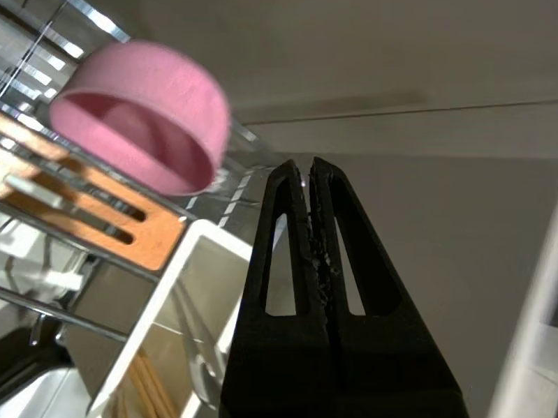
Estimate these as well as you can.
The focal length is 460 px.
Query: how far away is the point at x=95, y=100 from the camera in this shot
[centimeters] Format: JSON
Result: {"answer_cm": 30.3}
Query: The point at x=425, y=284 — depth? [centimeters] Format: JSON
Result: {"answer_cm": 28.3}
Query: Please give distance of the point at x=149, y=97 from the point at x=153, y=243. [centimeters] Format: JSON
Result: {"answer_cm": 11.4}
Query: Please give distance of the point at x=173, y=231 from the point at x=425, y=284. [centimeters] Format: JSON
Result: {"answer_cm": 17.2}
